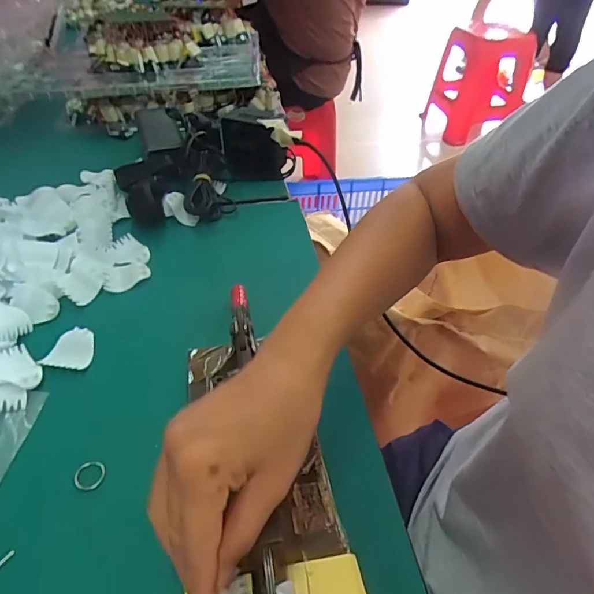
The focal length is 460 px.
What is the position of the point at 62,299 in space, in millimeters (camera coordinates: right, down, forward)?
(-225, 2, 445)

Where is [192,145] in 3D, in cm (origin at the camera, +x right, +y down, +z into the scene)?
(-12.8, -18.5, 56.8)

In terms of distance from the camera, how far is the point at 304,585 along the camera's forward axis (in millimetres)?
282

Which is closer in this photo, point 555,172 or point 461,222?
point 555,172

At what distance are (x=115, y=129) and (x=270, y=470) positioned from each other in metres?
0.622

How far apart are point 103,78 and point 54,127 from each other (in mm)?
113

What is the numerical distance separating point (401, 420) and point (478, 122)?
211.0cm

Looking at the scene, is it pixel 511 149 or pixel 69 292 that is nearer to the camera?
pixel 511 149

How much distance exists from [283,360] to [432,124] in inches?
106.61

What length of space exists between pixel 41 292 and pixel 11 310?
0.030 meters

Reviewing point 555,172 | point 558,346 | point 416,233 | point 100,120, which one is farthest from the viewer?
point 100,120

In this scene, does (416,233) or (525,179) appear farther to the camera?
(416,233)

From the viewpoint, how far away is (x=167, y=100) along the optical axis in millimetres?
726

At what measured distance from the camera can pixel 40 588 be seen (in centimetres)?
28.6

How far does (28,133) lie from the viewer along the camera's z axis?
0.687 metres

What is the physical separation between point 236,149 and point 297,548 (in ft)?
1.518

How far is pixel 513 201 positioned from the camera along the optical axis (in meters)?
0.310

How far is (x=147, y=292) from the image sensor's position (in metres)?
0.474

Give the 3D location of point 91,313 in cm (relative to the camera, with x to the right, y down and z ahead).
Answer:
(-19.4, 1.6, 43.7)

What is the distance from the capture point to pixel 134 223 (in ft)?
1.776

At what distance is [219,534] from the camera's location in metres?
0.233

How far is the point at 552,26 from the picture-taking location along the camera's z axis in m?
2.319

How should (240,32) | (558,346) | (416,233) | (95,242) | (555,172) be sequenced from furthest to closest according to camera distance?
(240,32) > (95,242) > (416,233) > (555,172) > (558,346)
